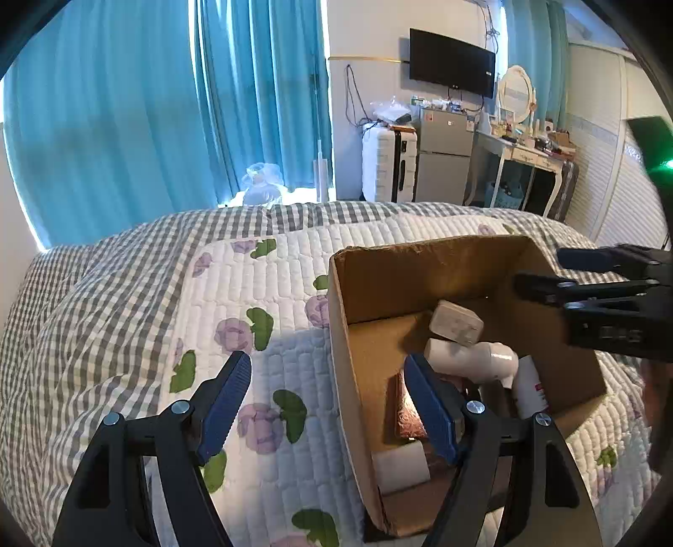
Relative to pixel (x=469, y=370), how far back does pixel (x=367, y=126) sit? Answer: Approx. 1.26 meters
What distance separates pixel (x=366, y=68) from the camera? Answer: Approx. 1.28 meters
Tell me the distance from the viewpoint to pixel (x=361, y=134). Answer: Approx. 1.62 meters
Give me the depth of pixel (x=509, y=147). Answer: Approx. 1.20 meters
Distance of pixel (x=377, y=338) from the lens? Answer: Approx. 0.25 meters
For the log: distance between pixel (x=366, y=68) and pixel (x=509, y=147)? Answer: Approx. 1.10 meters
How far is pixel (x=146, y=330) located from pixel (x=469, y=370)? Answer: Approx. 0.32 meters
Please verify whether the lens is less than 0.09 meters from pixel (x=146, y=330). Answer: No
